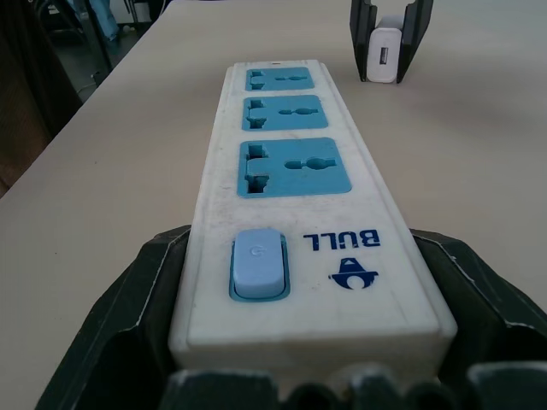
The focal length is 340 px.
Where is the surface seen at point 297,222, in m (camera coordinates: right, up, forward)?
(0.007, -0.004, 0.085)

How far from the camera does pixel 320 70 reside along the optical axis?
179mm

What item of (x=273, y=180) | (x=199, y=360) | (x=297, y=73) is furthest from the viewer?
(x=297, y=73)

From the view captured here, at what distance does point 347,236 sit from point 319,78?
0.378ft

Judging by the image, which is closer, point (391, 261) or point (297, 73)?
point (391, 261)

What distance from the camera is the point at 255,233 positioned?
7.6 centimetres

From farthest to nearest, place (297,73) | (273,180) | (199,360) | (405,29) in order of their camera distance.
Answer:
(405,29)
(297,73)
(273,180)
(199,360)

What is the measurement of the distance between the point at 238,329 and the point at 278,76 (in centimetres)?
14.1

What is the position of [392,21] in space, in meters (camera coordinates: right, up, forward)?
(0.094, 0.139, 0.254)

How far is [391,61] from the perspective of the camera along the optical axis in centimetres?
25.2

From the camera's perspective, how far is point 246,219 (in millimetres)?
87

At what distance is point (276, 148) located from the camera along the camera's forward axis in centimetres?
11.7

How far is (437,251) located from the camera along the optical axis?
0.246ft

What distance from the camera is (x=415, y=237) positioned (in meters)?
0.09

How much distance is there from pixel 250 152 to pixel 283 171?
1.8cm

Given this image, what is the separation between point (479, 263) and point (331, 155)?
0.183ft

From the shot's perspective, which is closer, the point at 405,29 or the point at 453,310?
the point at 453,310

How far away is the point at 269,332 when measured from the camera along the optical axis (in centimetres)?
6.3

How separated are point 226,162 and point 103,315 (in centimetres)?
6.4

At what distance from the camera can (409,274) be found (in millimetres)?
71

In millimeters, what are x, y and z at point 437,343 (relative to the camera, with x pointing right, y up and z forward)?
(32, -27, 64)

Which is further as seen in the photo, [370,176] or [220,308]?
[370,176]

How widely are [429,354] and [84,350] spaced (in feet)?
0.21
